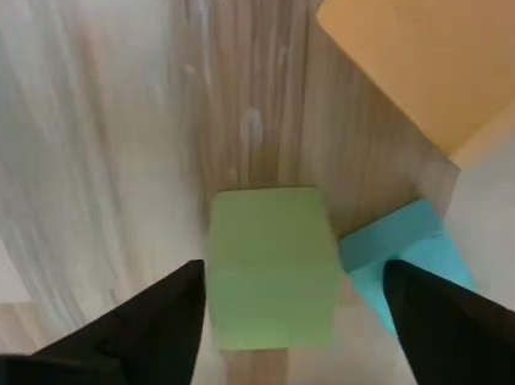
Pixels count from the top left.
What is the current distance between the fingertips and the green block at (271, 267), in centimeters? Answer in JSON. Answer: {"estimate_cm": 3.2}
